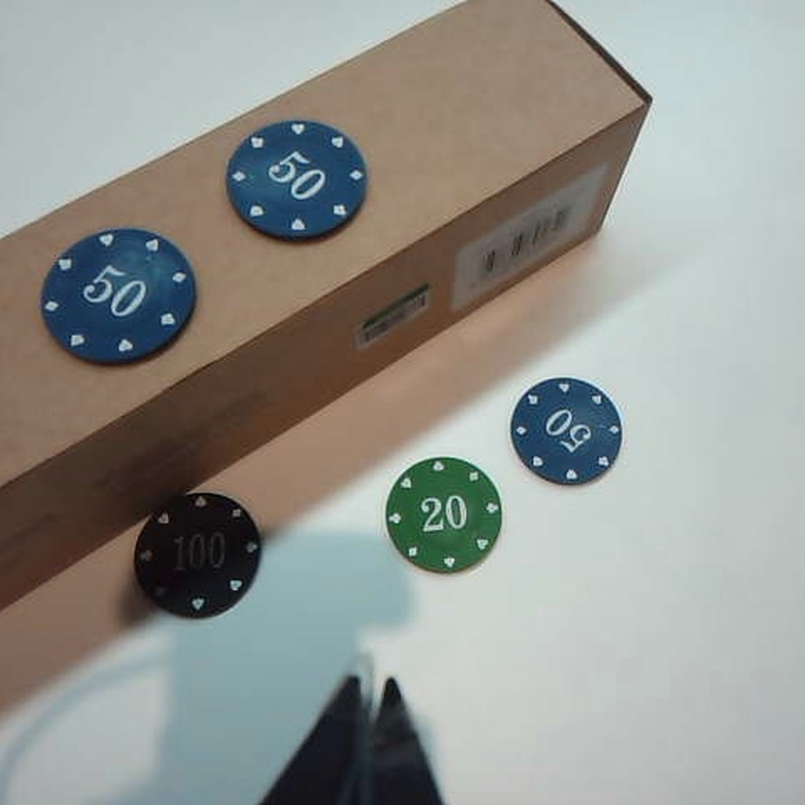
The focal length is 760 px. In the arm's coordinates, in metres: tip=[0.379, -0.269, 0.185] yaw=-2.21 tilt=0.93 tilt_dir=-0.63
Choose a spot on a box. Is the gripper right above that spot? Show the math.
Box: at (492, 121)
Going straight down, the gripper lands at: (410, 730)
Offset right in the picture ≈ 0.020 m
Offset up in the picture ≈ 0.167 m
Picture right, in the arm's axes = (cos(yaw), sin(yaw)) = (cos(-2.21), sin(-2.21)) = (-0.597, -0.803)
Picture up, in the arm's axes = (-sin(yaw), cos(yaw)) = (0.803, -0.597)
Move = offset right × picture right + offset up × picture up = 0.020 × (-0.597, -0.803) + 0.167 × (0.803, -0.597) = (0.122, -0.116) m
Target = tip + move = (0.379, -0.269) + (0.122, -0.116) = (0.501, -0.385) m
Distance to move = √(0.122² + (-0.116)²) = 0.168 m
Lined up (within 0.02 m)? 0.168 ≥ 0.02, so no
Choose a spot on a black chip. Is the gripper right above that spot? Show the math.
Black chip: at (198, 545)
Going straight down, the gripper lands at: (410, 730)
Offset right in the picture ≈ -0.070 m
Offset up in the picture ≈ 0.053 m
Picture right, in the arm's axes = (cos(yaw), sin(yaw)) = (cos(-2.21), sin(-2.21)) = (-0.597, -0.803)
Picture up, in the arm's axes = (-sin(yaw), cos(yaw)) = (0.803, -0.597)
Move = offset right × picture right + offset up × picture up = -0.070 × (-0.597, -0.803) + 0.053 × (0.803, -0.597) = (0.084, 0.025) m
Target = tip + move = (0.379, -0.269) + (0.084, 0.025) = (0.463, -0.244) m
Distance to move = √(0.084² + 0.025²) = 0.088 m
Lined up (within 0.02 m)? 0.088 ≥ 0.02, so no
